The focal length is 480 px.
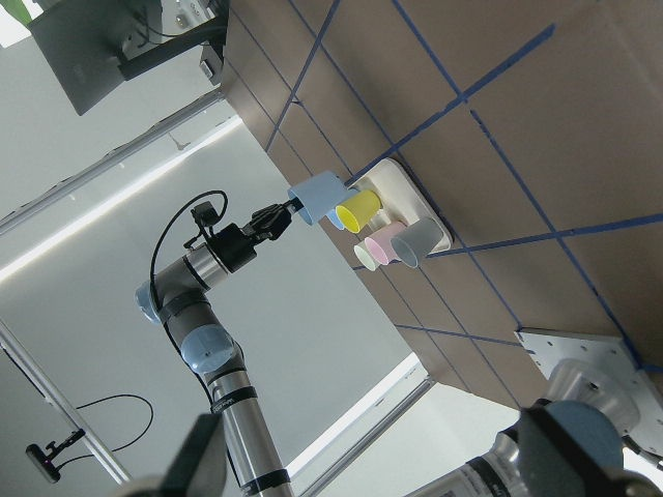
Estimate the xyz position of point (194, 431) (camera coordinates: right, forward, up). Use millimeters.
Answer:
(-39, 136, -52)

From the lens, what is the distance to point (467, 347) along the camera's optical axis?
1.223 metres

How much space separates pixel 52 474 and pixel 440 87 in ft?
4.418

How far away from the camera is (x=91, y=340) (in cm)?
244.7

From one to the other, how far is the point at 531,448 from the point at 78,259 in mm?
2697

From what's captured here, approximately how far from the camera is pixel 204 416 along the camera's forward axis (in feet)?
0.485

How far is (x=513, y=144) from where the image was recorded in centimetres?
64.8

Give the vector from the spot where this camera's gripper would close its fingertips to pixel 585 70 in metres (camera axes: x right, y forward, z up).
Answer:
(0.249, 0.337, 0.242)

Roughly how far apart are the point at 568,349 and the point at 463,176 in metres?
0.359

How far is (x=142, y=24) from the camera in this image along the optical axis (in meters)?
1.226

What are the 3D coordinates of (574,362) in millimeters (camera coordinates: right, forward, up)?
(423, 845, -201)

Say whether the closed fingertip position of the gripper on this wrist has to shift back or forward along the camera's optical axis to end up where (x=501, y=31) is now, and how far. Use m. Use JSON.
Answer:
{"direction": "forward", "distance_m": 0.390}

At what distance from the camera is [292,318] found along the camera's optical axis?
2732 mm

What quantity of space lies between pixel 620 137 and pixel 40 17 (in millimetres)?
1046

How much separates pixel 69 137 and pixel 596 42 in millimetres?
2660

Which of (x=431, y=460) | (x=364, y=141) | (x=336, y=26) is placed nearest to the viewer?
(x=336, y=26)

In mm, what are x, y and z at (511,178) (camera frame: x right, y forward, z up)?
(256, 695, 101)

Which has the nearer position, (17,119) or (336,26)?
(336,26)

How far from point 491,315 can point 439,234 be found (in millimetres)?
219

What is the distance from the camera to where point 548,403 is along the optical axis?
2.768ft

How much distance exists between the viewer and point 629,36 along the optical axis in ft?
1.446

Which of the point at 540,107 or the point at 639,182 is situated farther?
the point at 540,107

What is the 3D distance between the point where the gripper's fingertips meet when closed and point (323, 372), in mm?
2676

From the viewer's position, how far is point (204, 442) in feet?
0.416

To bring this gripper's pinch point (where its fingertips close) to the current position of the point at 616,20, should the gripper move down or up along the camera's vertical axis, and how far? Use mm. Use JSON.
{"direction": "up", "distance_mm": 268}

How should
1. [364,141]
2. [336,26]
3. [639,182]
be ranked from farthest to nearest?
[364,141] > [336,26] > [639,182]

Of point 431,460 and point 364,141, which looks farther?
point 431,460
